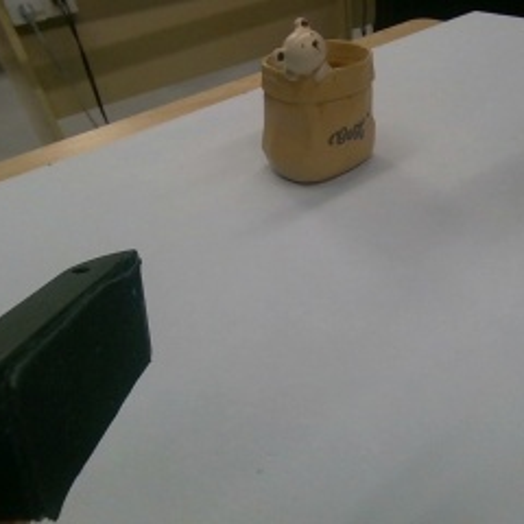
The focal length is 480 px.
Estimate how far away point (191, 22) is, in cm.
155.9
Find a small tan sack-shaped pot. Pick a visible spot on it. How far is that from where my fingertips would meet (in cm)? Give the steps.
Where the fingertips would meet: pixel (374, 270), depth ≈ 11.2 cm
Small tan sack-shaped pot: pixel (319, 127), depth ≈ 31.5 cm
Ahead = object depth − fingertip depth = 31.5 − 11.2 = 20.3 cm
Right of the fingertips ≈ -1.8 cm
Down from the fingertips ≈ -9.1 cm
Straight-line distance = √(ahead² + right² + down²) = √(20.3² + (-1.8)² + (-9.1)²) = 22.3 cm
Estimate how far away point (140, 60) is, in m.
1.515
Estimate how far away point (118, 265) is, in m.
0.086
